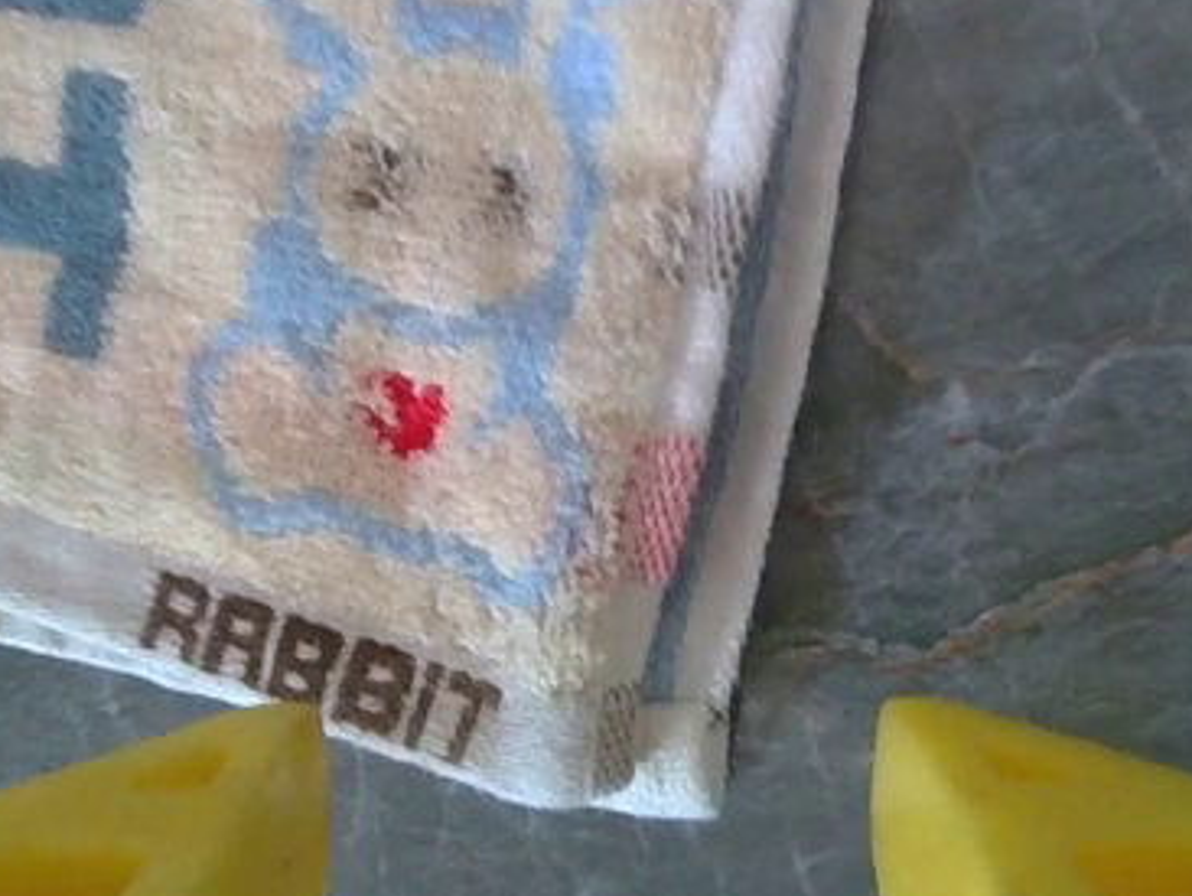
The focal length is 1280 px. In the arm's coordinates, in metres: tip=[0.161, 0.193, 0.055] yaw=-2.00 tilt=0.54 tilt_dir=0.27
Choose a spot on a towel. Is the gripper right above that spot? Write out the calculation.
Towel: pixel (197, 63)
Where the gripper would land: (746, 601)
Gap right in the image ≈ -0.062 m
Gap up in the image ≈ 0.058 m
Image right, in the arm's axes = (cos(yaw), sin(yaw)) = (cos(-2.00), sin(-2.00)) = (-0.416, -0.909)
Image up, in the arm's axes = (-sin(yaw), cos(yaw)) = (0.909, -0.416)
Move = gap right × image right + gap up × image up = -0.062 × (-0.416, -0.909) + 0.058 × (0.909, -0.416) = (0.079, 0.032) m
New position = tip + move = (0.161, 0.193) + (0.079, 0.032) = (0.240, 0.225) m
Length of the move = √(0.079² + 0.032²) = 0.085 m
Lined up (within 0.02 m)? 0.085 ≥ 0.02, so no
